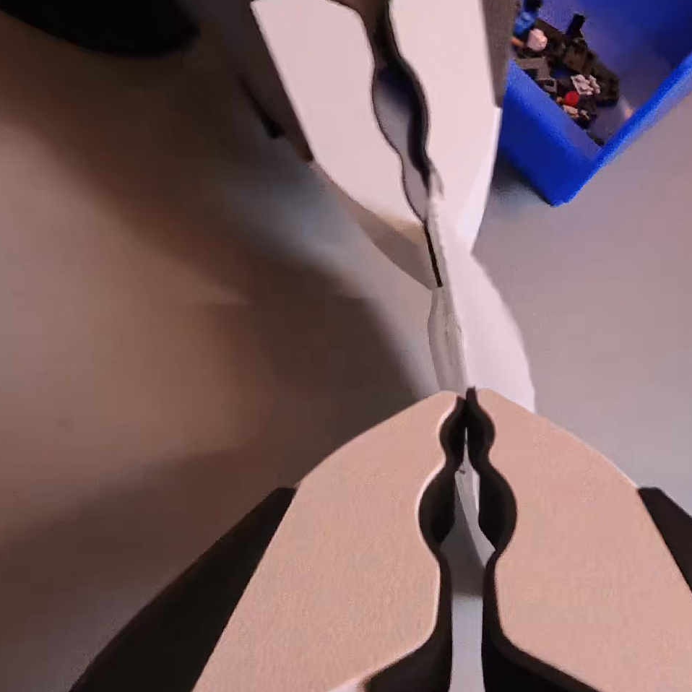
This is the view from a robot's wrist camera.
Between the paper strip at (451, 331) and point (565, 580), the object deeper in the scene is the paper strip at (451, 331).
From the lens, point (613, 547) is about 0.07 m away.
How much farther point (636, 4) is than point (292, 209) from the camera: 0.09 m.
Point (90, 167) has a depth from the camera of 0.29 m.
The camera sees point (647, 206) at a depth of 0.31 m.
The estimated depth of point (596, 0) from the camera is 0.37 m.
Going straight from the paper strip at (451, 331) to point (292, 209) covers 0.14 m.
